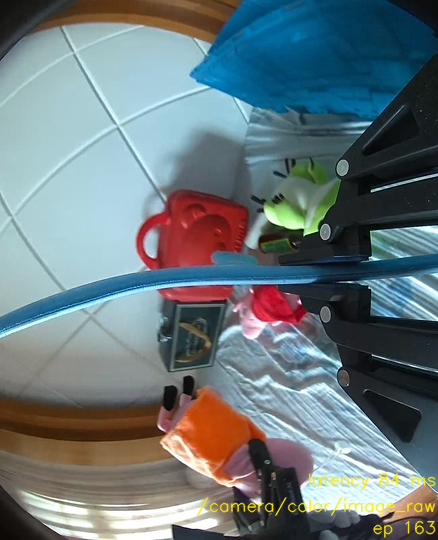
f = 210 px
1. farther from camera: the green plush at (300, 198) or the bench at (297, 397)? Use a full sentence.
Given the green plush at (300, 198) and the bench at (297, 397), the farther one from the lens is the bench.
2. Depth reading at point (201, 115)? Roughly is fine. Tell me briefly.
The range from the camera to point (201, 115) is 57 cm.
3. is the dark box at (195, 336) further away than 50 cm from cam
Yes.
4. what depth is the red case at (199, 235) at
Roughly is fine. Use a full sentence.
From the viewpoint of this photo, the red case at (199, 235) is 56 cm away.
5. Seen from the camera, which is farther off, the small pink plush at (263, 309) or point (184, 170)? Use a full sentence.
Between the small pink plush at (263, 309) and point (184, 170), the object deeper in the scene is point (184, 170).
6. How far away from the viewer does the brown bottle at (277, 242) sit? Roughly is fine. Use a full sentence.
From the lens, the brown bottle at (277, 242) is about 52 cm away.
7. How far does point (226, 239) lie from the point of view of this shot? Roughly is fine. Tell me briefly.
Point (226, 239) lies at roughly 60 cm from the camera.
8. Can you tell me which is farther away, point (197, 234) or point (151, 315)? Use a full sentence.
Comparing point (151, 315) and point (197, 234), the more distant object is point (151, 315).
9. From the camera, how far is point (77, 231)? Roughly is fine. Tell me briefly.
The z-distance from the camera to point (77, 231) is 51 cm.
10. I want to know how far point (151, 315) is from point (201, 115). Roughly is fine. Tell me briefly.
Straight-line distance, point (151, 315) to point (201, 115): 76 cm.
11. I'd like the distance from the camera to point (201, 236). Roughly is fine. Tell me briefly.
In camera coordinates, point (201, 236) has a depth of 56 cm.
